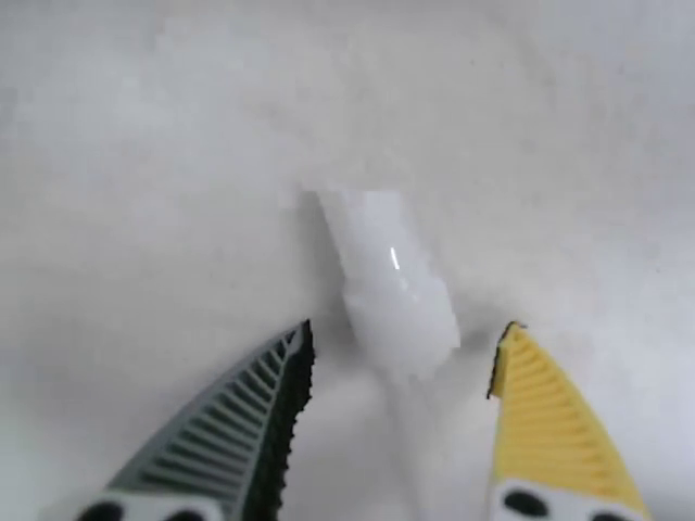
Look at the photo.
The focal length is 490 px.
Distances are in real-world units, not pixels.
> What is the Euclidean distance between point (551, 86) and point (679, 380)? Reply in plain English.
Somewhere around 10.0 cm.
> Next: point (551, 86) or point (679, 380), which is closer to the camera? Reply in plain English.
Looks like point (551, 86).
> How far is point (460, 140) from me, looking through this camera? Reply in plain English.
12.5 cm.
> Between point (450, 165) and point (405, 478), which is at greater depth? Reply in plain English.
Probably point (405, 478).
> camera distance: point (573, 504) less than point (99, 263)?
Yes.
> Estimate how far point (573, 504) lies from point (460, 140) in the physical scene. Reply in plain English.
I'd say 8.5 cm.
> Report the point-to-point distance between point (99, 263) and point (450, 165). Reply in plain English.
Around 9.1 cm.
